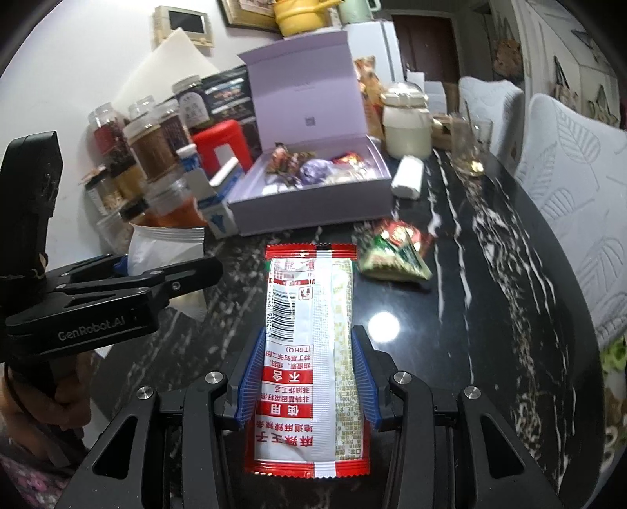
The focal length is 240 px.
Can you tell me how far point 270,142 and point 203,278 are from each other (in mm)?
418

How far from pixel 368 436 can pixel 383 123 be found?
0.50 m

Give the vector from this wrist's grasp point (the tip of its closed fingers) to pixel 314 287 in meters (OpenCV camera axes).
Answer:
(0.002, -0.025, 0.005)

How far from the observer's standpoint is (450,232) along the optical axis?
263 millimetres

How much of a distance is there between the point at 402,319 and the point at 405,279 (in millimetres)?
42

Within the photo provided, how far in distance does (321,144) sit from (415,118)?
196 millimetres

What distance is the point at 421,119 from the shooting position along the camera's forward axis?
0.35 meters

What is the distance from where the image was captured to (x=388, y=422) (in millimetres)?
60

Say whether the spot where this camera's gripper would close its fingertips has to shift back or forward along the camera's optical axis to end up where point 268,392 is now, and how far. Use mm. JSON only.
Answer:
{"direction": "back", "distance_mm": 28}

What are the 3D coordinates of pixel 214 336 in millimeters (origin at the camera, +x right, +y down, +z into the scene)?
(-97, 71, 230)

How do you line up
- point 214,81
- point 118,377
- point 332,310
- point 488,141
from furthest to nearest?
1. point 214,81
2. point 488,141
3. point 118,377
4. point 332,310

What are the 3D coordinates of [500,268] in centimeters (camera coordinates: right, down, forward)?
(21.2, 0.2, 20.6)

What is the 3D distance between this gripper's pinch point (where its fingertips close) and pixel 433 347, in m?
0.12

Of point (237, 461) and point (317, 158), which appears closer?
point (237, 461)

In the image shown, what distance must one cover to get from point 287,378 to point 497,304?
0.21 m

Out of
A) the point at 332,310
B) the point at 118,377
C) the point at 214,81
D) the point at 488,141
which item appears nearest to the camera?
the point at 332,310

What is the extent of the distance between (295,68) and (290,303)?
0.50m

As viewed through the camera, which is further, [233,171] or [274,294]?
[233,171]

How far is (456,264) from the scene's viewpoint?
226mm

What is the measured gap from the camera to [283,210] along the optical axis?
12.41 inches

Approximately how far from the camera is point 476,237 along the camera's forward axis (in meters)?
0.25

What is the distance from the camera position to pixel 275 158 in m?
0.42

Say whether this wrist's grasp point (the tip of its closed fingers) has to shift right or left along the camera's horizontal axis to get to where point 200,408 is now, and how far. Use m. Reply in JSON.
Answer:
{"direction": "left", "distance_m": 0.034}

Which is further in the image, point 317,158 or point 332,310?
point 317,158

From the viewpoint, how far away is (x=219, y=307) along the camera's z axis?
0.26m

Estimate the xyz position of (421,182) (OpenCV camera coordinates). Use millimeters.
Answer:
(192, -144, 360)

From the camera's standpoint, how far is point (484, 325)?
17.1 centimetres
